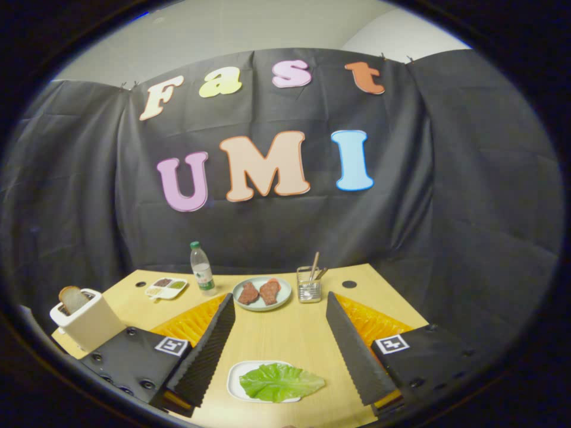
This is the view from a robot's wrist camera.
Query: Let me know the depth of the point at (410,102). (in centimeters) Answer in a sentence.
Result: In camera coordinates, the point at (410,102) has a depth of 63.6 centimeters.
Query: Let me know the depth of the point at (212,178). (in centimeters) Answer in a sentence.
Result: In camera coordinates, the point at (212,178) has a depth of 79.7 centimeters.
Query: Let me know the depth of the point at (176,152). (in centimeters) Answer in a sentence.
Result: In camera coordinates, the point at (176,152) has a depth of 77.2 centimeters.
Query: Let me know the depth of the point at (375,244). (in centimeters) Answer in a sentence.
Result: In camera coordinates, the point at (375,244) has a depth of 81.3 centimeters.
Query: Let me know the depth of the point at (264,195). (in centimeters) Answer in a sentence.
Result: In camera coordinates, the point at (264,195) has a depth of 80.7 centimeters.
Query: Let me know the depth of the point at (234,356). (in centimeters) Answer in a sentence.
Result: In camera coordinates, the point at (234,356) has a depth of 32.3 centimeters.
